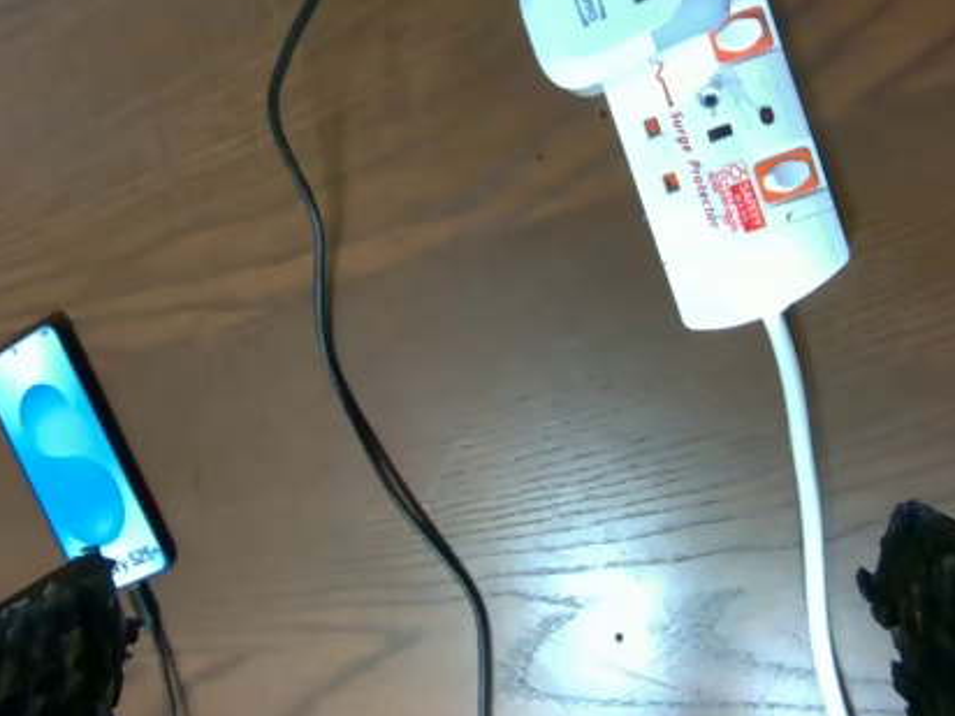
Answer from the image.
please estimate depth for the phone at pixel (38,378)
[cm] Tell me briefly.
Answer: Looks like 44 cm.
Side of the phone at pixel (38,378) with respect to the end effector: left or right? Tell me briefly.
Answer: left
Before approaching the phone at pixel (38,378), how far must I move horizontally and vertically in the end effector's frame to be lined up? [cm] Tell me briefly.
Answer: Move 25 cm left and 14 cm down.
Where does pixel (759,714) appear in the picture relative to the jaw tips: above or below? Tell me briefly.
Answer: In the picture, pixel (759,714) is below the jaw tips.
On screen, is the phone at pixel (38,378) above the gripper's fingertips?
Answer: Yes.
